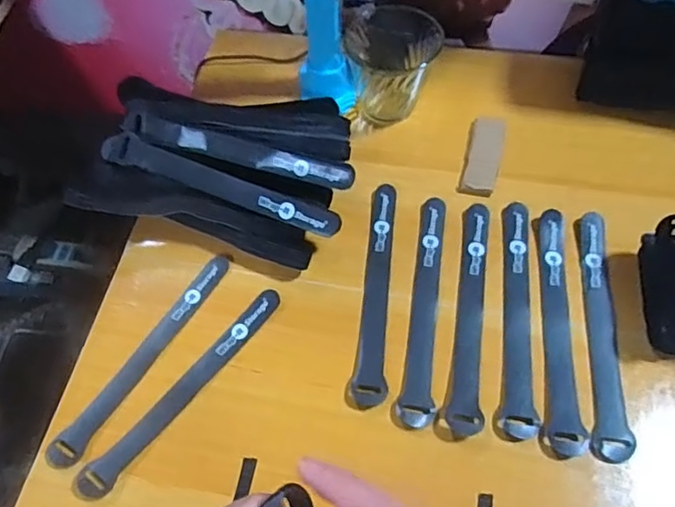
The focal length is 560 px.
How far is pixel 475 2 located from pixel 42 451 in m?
0.615

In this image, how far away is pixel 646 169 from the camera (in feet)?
1.798

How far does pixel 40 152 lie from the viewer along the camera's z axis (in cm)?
119.8

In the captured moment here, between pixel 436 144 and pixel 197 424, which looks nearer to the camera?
pixel 197 424

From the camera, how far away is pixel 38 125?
46.14 inches

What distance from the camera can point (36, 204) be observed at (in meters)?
1.234

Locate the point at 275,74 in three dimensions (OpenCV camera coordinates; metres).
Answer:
(-0.069, -0.197, 0.629)

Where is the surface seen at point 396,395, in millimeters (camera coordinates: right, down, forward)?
(43, 106, 413)

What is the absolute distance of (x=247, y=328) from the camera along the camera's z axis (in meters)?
0.449

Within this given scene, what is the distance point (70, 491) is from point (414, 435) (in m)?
0.250

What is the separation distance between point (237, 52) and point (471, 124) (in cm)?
27.6

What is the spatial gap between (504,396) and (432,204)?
0.182m

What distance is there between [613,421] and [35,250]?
3.293ft

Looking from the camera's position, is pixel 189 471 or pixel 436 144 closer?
pixel 189 471

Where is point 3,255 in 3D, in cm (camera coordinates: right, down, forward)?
(-69.3, 0.4, 112.5)

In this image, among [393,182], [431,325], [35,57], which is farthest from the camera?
[35,57]

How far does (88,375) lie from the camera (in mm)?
431

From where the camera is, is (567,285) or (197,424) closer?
(197,424)

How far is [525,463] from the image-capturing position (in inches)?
15.40

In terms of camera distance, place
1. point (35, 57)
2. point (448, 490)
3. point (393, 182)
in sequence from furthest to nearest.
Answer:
point (35, 57)
point (393, 182)
point (448, 490)

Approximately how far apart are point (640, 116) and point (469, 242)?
248mm

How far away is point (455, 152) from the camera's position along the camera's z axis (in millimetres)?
554

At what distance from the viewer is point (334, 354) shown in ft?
1.433
